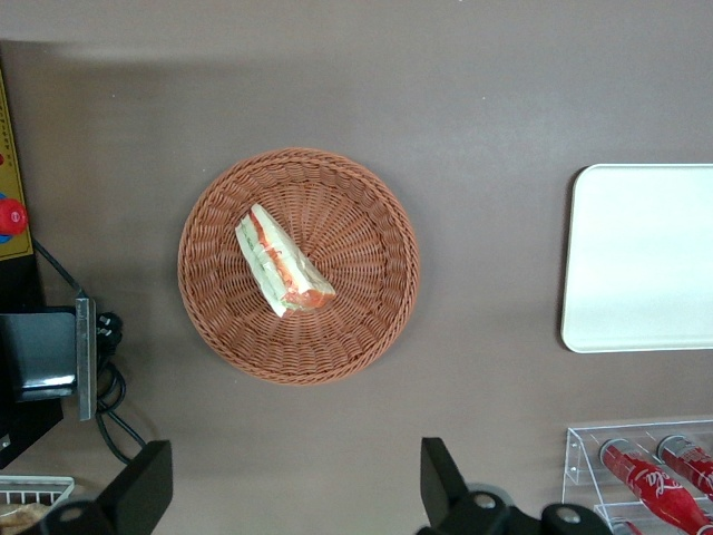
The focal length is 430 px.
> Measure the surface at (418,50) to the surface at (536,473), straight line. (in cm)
63.1cm.
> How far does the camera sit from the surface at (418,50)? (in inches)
21.3in.
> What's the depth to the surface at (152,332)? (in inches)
23.1in.
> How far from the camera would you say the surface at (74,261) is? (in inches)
22.1in.
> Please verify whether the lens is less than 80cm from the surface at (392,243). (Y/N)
Y.
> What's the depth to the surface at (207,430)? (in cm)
61.6cm.
